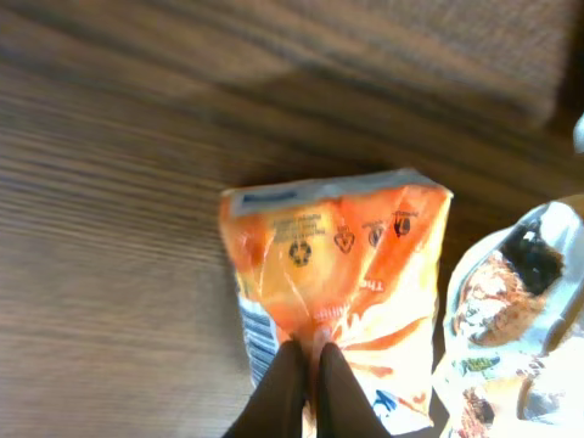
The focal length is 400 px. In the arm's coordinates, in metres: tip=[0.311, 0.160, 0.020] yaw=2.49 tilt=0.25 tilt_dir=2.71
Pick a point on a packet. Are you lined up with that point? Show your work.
Packet: pixel (332, 241)
Going straight down, the gripper lands at: (286, 297)
Error right in the image ≈ 0.005 m
Error up in the image ≈ 0.031 m
Image right, in the arm's axes = (cos(yaw), sin(yaw)) = (cos(2.49), sin(2.49)) = (-0.795, 0.606)
Image up, in the arm's axes = (-sin(yaw), cos(yaw)) = (-0.606, -0.795)
Move = error right * image right + error up * image up = 0.005 * (-0.795, 0.606) + 0.031 * (-0.606, -0.795) = (-0.023, -0.022) m
New position = tip + move = (0.311, 0.160) + (-0.023, -0.022) = (0.288, 0.138) m
Distance to move = sqrt((-0.023)^2 + (-0.022)^2) = 0.032 m
Lined up (within 0.02 m)? 0.032 >= 0.02, so no
